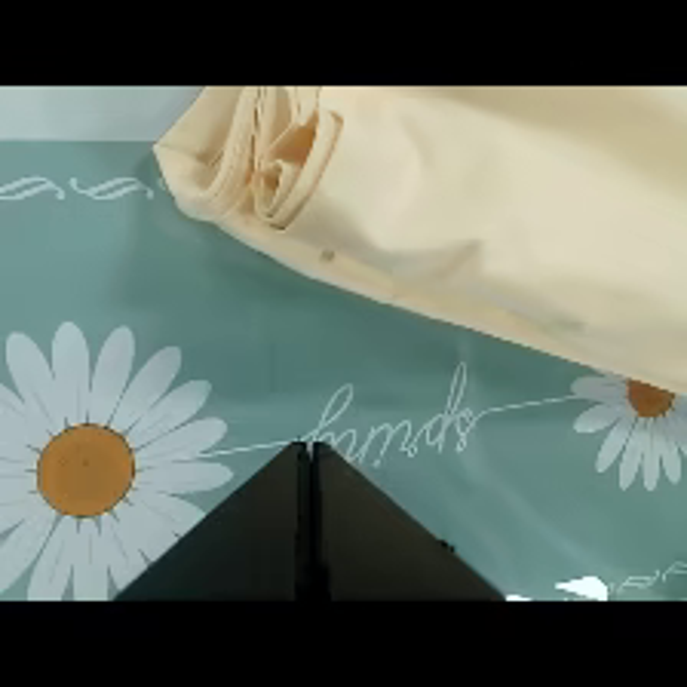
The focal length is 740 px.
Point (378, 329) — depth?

Roughly 13.8 inches

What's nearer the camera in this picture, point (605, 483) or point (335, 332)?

Point (335, 332)

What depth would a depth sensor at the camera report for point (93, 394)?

Roughly 11.7 inches

